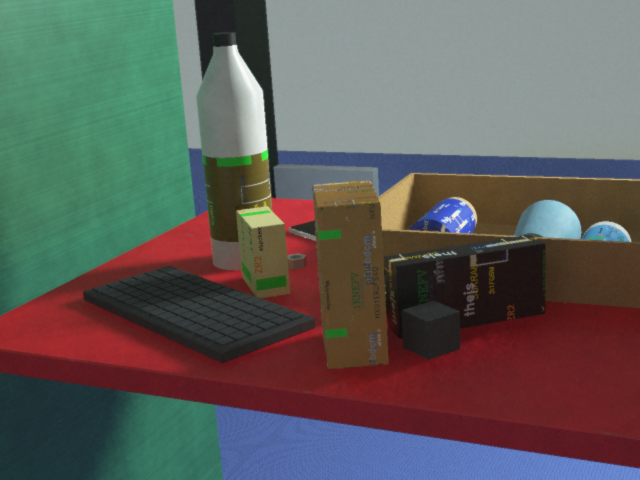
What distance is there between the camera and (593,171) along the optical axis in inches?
208.79

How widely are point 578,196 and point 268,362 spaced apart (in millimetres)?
587

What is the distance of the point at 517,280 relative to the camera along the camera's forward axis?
1.087 meters

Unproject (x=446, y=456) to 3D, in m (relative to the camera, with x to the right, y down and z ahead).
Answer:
(0.319, 0.546, 2.493)

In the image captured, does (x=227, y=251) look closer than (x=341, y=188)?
No

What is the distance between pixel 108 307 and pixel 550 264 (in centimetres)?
53.0

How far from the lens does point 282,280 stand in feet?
4.002

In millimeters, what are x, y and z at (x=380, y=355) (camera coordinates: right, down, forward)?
(61, 117, 1000)

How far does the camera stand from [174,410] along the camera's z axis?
177.7cm

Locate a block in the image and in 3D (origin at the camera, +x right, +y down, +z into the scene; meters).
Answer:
(431, 329), at (0.113, 0.091, 1.001)

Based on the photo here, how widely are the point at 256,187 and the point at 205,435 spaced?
734 mm

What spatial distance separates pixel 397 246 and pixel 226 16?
2738mm

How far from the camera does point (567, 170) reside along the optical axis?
17.600 feet

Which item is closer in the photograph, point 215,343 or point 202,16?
point 215,343

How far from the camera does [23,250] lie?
139.2 centimetres

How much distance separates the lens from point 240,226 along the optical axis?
4.135 feet

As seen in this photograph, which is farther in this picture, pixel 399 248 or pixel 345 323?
pixel 399 248

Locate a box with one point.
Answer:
(263, 252)

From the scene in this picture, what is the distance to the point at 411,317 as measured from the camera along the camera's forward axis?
3.339 feet
